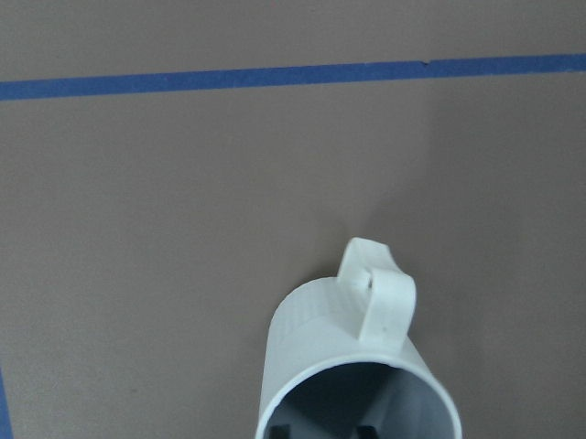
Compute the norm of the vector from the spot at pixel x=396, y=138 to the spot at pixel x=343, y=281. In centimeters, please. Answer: About 8.8 centimeters.
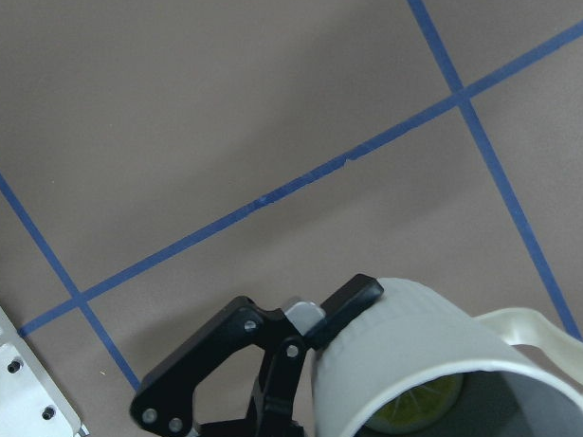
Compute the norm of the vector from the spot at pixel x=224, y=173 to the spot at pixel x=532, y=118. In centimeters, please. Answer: About 25.8 centimeters.
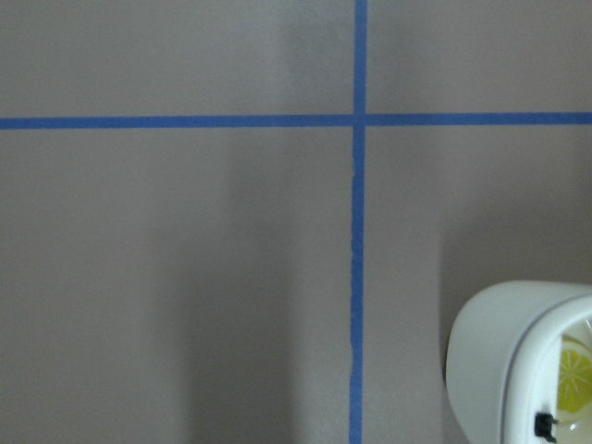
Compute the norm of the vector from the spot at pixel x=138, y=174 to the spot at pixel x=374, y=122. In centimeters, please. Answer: About 20.1 centimeters.
